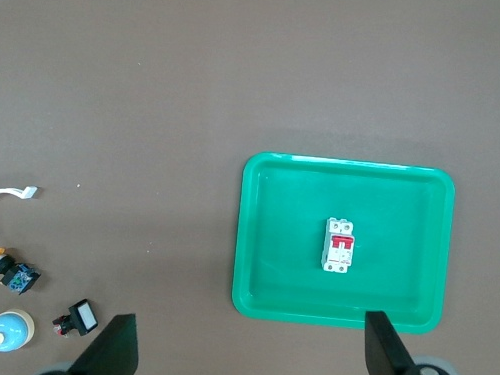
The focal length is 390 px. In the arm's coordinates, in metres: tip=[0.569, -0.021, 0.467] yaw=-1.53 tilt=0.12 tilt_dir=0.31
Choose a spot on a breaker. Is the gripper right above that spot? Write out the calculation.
Breaker: pixel (337, 243)
Where the gripper would land: (276, 213)
Gap right in the image ≈ 0.090 m
Gap up in the image ≈ -0.039 m
Image right, in the arm's axes = (cos(yaw), sin(yaw)) = (cos(-1.53), sin(-1.53)) = (0.041, -0.999)
Image up, in the arm's axes = (-sin(yaw), cos(yaw)) = (0.999, 0.041)
Move = gap right × image right + gap up × image up = 0.090 × (0.041, -0.999) + (-0.039) × (0.999, 0.041) = (-0.035, -0.092) m
Goal = tip + move = (0.569, -0.021) + (-0.035, -0.092) = (0.534, -0.113) m
Length of the move = √((-0.035)² + (-0.092)²) = 0.098 m
Lined up (within 0.02 m)? 0.098 ≥ 0.02, so no
